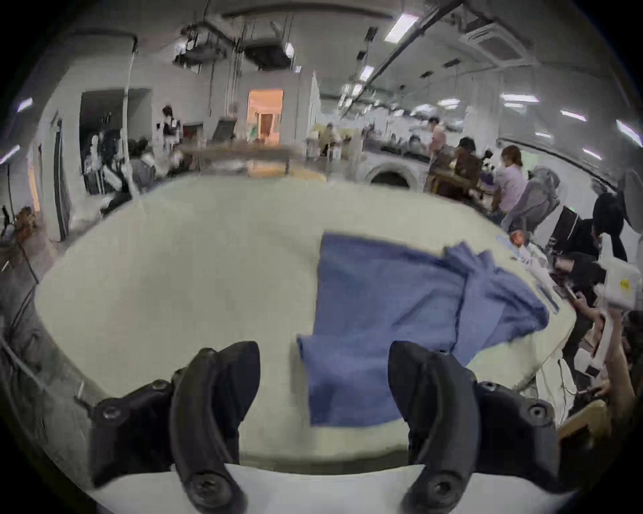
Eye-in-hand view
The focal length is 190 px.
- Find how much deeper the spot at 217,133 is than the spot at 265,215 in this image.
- 60 cm behind.
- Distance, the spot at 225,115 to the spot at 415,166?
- Around 556 cm.
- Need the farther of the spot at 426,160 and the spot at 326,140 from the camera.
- The spot at 326,140 is the farther one.
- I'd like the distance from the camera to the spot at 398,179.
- About 135 cm.
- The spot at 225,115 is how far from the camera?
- Roughly 400 cm.
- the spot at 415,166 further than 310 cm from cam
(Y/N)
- N
